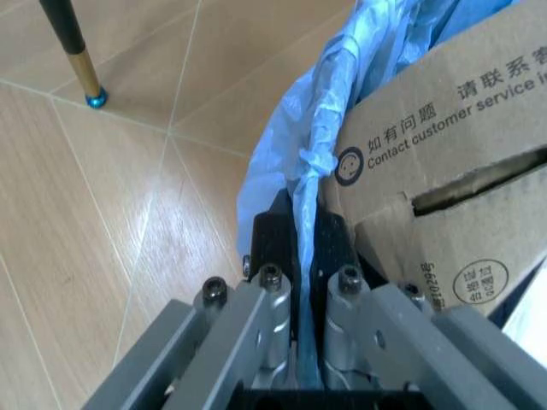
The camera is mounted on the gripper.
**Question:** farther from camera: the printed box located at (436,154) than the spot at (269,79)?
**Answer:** no

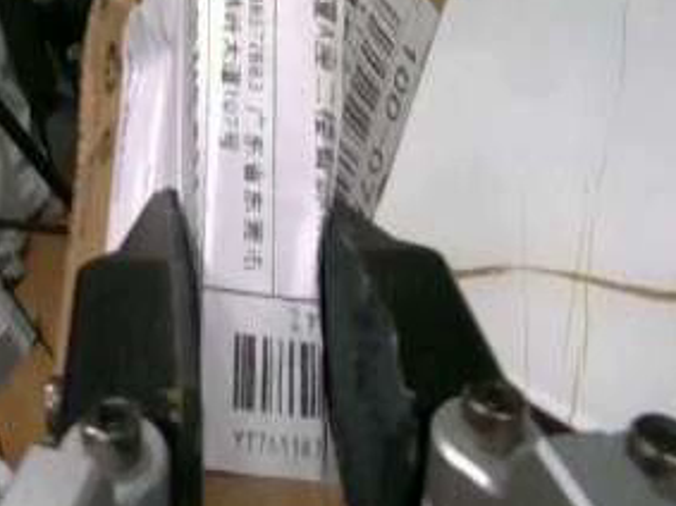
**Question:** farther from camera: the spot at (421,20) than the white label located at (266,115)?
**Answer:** yes

